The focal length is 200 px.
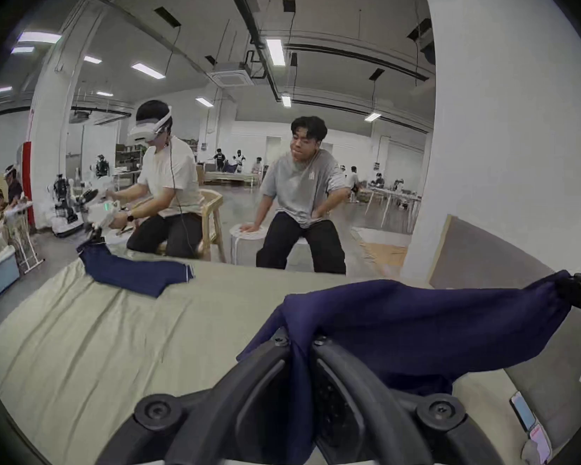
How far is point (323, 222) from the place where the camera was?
4.313ft

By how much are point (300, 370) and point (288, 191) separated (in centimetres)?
127.3

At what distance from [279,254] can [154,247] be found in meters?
0.730

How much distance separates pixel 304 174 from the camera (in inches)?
49.26

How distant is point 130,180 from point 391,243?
266.62 inches

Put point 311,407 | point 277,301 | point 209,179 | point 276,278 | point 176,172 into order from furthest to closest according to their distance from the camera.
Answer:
1. point 209,179
2. point 176,172
3. point 276,278
4. point 277,301
5. point 311,407

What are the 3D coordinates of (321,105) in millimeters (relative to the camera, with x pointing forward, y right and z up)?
(6688, 1119, 4929)

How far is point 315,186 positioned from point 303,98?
7432mm

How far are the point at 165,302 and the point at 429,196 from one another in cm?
153.0

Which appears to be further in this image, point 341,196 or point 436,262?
point 341,196

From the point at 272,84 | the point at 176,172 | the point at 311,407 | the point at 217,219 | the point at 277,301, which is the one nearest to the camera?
the point at 311,407

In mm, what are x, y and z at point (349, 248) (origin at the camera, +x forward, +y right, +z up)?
(2569, 785, -206)

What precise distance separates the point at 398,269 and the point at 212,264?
1990 mm

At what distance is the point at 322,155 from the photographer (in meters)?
1.211

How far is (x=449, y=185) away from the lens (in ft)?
2.982

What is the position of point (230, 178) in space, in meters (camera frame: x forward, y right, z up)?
(7.022, -2.206, 1.977)

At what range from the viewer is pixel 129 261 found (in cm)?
73.2

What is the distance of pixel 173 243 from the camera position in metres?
0.951

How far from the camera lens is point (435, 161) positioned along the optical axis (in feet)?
3.433

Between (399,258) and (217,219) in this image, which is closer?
(217,219)

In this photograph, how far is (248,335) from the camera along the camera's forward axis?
50.6 cm

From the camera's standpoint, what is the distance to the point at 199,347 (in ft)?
1.419

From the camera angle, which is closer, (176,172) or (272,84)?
(176,172)
